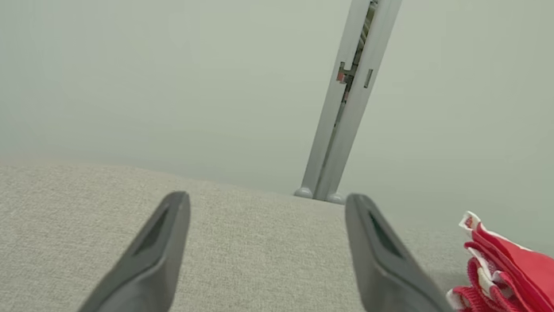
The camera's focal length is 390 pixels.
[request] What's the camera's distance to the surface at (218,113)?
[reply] That's 74.2 cm.
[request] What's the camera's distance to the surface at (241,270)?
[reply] That's 31.1 cm.
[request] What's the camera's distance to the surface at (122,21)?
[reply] That's 66.9 cm.
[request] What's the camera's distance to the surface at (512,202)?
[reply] That's 85.4 cm.
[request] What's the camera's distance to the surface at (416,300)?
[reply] That's 7.2 cm.
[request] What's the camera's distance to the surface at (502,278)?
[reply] That's 28.2 cm.
